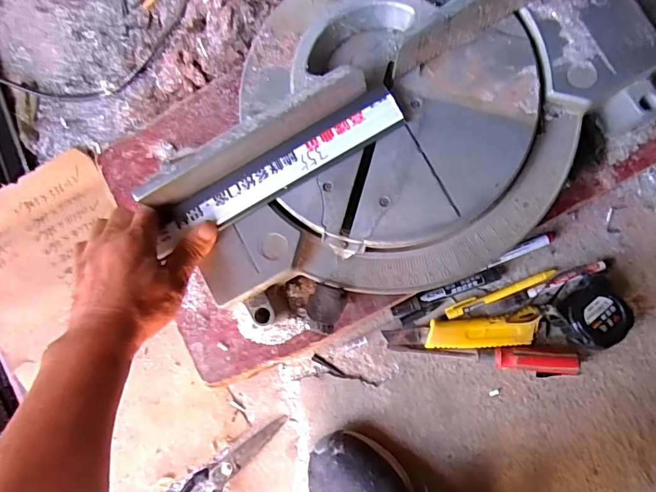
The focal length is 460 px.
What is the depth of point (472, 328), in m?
0.499
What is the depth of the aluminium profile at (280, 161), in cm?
43.3
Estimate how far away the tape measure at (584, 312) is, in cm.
48.2
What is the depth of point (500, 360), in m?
0.489
